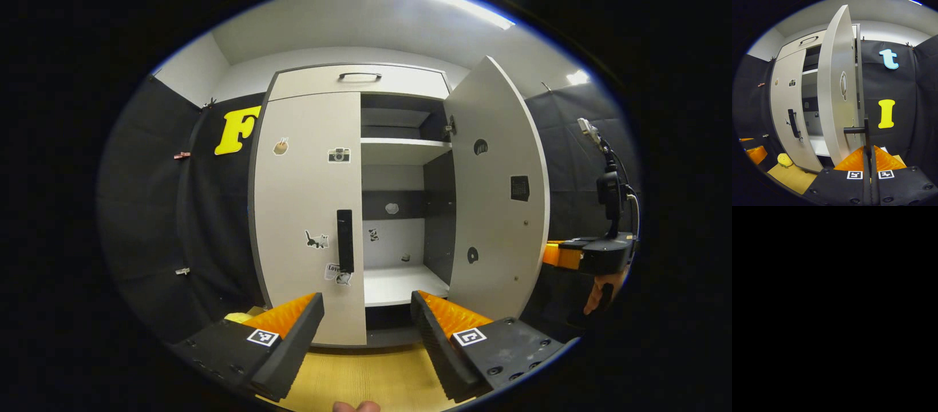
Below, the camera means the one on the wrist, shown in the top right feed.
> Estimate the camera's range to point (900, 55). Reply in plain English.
Point (900, 55) is at a depth of 56.0 cm.
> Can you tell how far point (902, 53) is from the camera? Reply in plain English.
The distance from the camera to point (902, 53) is 55.1 cm.
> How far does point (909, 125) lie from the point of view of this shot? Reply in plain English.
By my estimate, point (909, 125) is 58.9 cm from the camera.
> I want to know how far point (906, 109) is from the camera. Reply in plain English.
Seen from the camera, point (906, 109) lies at a depth of 59.1 cm.
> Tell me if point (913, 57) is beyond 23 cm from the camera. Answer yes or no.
yes
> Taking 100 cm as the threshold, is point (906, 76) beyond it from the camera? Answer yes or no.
no
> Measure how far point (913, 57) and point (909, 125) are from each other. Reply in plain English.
The straight-line distance between point (913, 57) and point (909, 125) is 75.8 cm.
